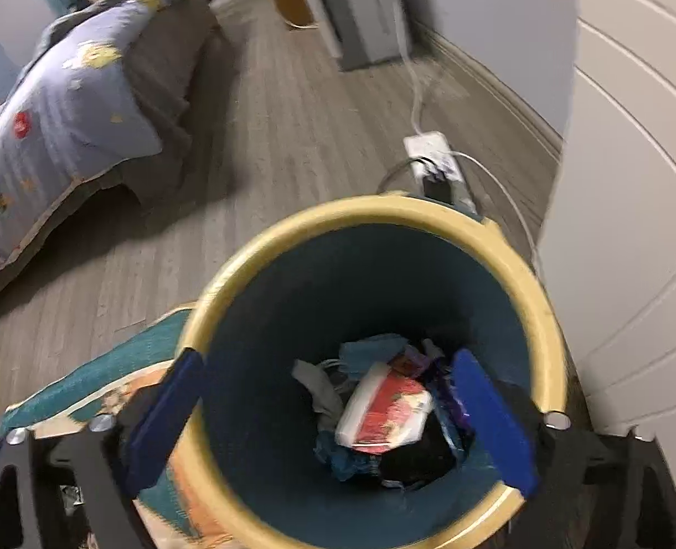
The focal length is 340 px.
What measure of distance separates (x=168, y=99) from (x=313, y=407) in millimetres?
901

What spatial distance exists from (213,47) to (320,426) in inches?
77.42

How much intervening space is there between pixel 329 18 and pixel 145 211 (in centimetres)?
74.0

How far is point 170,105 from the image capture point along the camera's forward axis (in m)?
0.805

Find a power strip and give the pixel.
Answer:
(436, 159)

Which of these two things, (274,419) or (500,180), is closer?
(274,419)

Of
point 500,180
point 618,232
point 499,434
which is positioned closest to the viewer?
point 499,434

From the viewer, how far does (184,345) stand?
0.236 metres

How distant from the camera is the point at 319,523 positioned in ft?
0.643

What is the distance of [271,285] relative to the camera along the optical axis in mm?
278

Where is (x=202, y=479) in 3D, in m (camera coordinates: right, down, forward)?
(-0.088, 0.136, 0.182)

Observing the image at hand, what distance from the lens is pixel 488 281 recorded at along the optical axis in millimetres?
214

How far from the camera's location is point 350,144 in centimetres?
69.8

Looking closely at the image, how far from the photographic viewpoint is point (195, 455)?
193mm

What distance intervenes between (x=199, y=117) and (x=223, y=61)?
51.5 cm

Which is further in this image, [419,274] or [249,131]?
[249,131]

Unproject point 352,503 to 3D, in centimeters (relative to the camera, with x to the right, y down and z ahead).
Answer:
(1.4, 20.5, 25.4)

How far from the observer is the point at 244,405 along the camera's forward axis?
271 mm

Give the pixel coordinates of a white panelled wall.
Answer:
[667, 177]
